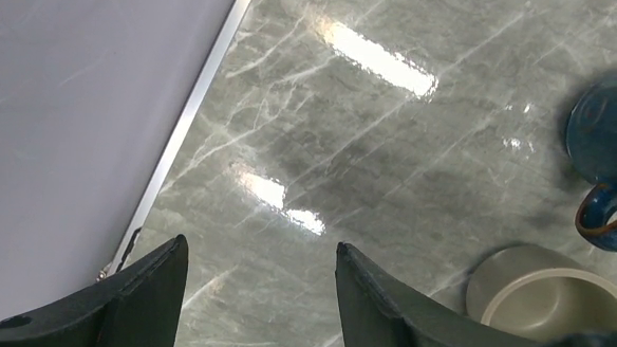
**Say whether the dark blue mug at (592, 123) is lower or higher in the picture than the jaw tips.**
higher

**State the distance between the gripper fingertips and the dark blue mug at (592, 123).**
6.7 in

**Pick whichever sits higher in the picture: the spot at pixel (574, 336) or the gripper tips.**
the gripper tips

